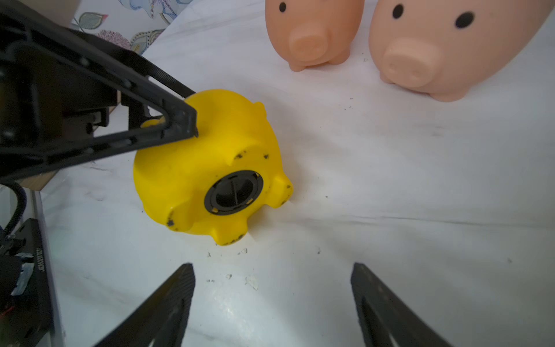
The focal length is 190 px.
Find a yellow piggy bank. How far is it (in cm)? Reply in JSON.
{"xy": [207, 178], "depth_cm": 11.4}
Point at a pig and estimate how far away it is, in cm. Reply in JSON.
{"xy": [313, 28], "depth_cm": 17.1}
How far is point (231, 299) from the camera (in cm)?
16.5
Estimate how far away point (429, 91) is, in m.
0.156
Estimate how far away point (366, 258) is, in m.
0.144
